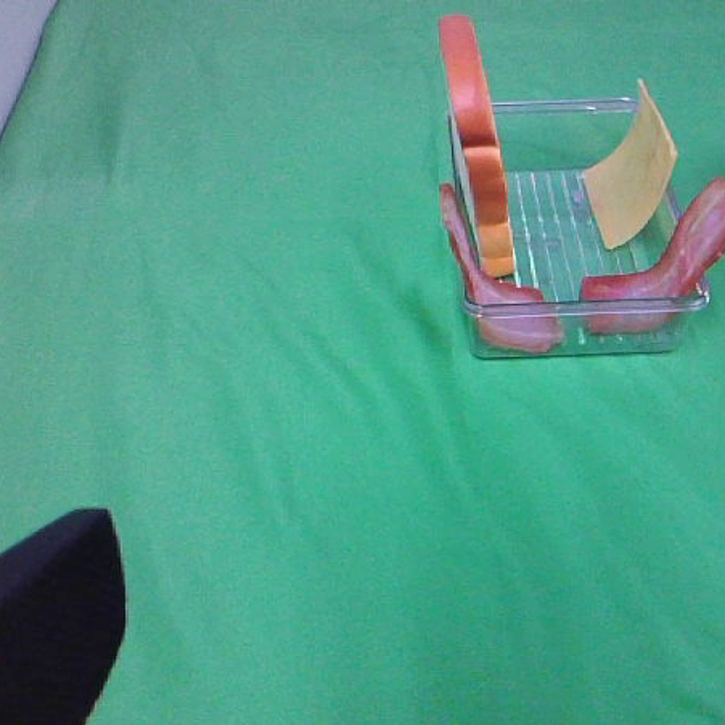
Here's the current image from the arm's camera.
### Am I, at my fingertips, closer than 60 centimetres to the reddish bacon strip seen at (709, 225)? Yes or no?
Yes.

